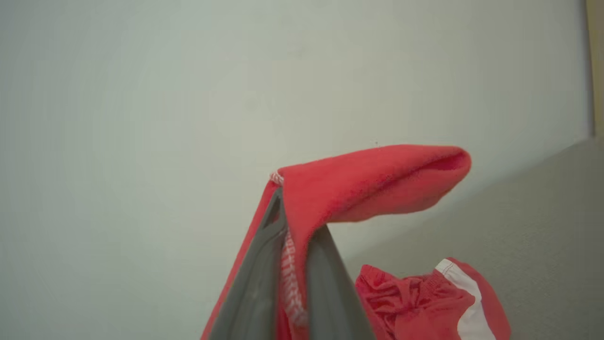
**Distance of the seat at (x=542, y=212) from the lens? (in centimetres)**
Estimated at 38.9 centimetres.

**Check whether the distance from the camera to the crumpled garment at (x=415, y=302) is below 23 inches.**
Yes

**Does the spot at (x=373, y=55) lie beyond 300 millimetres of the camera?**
Yes

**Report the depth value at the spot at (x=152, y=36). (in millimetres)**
The depth is 485 millimetres.

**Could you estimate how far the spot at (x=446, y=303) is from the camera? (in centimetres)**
About 25.4 centimetres from the camera.

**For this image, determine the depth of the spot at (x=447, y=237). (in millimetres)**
462 millimetres.

